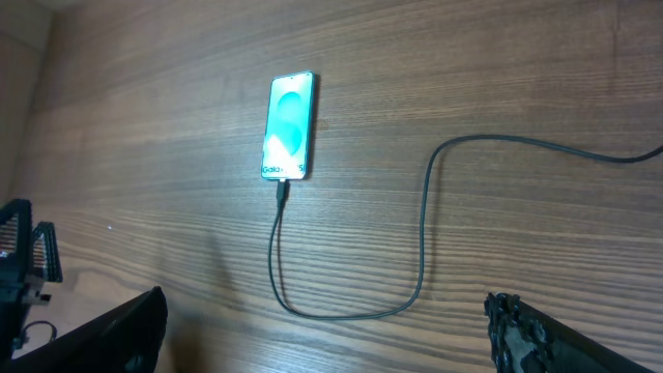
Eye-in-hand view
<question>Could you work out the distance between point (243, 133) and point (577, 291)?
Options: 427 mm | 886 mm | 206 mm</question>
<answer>427 mm</answer>
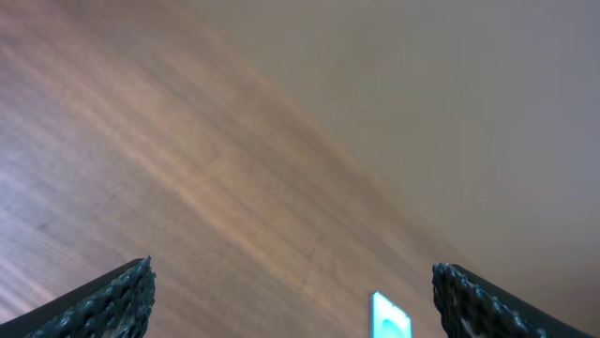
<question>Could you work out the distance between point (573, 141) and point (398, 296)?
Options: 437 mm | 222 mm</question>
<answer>437 mm</answer>
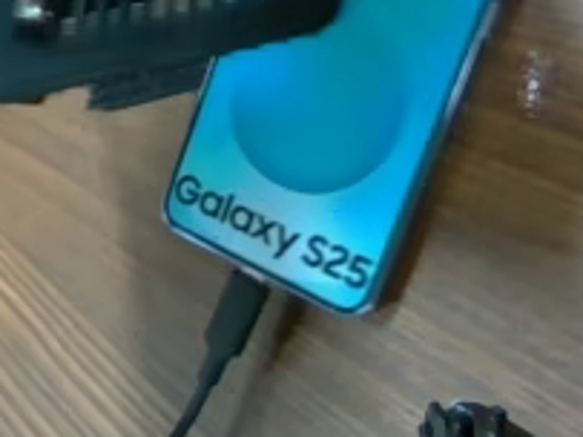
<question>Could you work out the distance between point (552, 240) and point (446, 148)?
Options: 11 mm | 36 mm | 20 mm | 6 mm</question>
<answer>36 mm</answer>
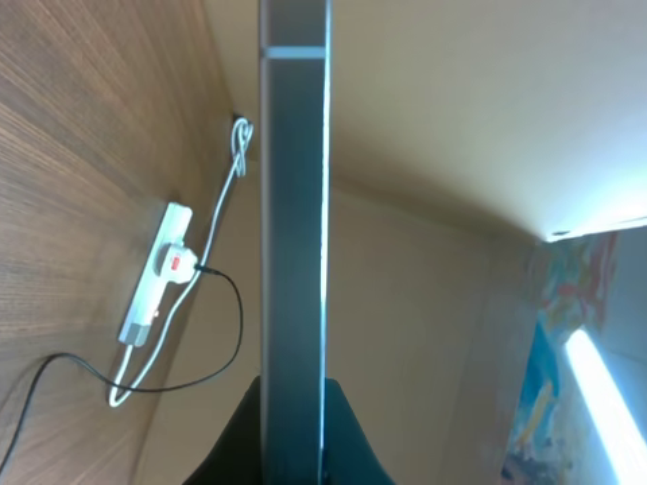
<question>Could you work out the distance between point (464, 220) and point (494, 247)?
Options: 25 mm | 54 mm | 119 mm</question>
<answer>119 mm</answer>
